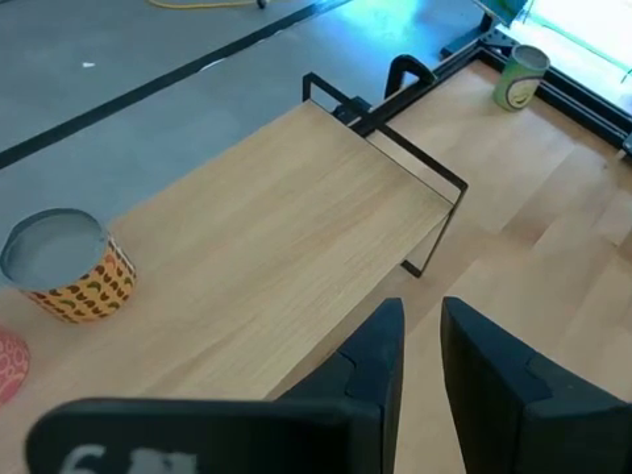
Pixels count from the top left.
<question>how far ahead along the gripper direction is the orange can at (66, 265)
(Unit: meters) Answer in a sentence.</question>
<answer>Along the gripper's pointing direction, the orange can at (66, 265) lies ahead of the fingertips by 0.152 m.</answer>
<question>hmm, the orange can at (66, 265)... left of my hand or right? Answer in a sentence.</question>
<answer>From the hand's current position, the orange can at (66, 265) is to the left.</answer>
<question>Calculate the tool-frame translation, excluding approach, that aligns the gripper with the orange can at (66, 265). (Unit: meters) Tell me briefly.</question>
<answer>You'd move 0.212 m to the left and 0.052 m down.</answer>
